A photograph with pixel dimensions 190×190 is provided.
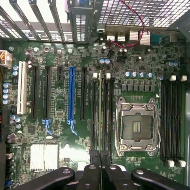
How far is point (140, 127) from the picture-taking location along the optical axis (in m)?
0.28

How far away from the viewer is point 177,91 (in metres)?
0.29

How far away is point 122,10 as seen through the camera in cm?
20.7

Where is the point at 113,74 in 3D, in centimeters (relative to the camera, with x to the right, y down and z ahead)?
(3.1, -3.4, 26.1)

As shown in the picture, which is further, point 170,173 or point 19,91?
point 170,173

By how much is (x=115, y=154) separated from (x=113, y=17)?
8.74 inches

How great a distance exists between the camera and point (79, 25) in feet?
0.69

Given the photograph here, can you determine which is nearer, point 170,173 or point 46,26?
point 46,26

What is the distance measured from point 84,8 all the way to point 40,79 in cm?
14.5

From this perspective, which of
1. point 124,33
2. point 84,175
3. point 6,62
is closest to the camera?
point 84,175

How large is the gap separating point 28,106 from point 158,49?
253mm

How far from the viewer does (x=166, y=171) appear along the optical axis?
0.28 metres

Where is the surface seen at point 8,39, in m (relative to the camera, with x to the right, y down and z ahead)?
(-0.146, -0.094, 0.258)

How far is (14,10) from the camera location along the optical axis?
0.586 ft

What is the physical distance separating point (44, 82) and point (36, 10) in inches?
4.65

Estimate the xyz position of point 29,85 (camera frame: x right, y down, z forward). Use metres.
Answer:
(-0.113, -0.016, 0.265)

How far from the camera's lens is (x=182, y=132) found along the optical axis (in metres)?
0.29

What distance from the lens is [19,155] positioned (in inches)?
10.23

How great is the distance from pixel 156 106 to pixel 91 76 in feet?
0.42

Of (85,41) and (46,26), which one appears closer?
(46,26)

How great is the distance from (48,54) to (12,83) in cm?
7.8

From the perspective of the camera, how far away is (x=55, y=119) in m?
0.27

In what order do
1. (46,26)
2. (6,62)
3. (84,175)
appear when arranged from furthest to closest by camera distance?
(6,62), (46,26), (84,175)
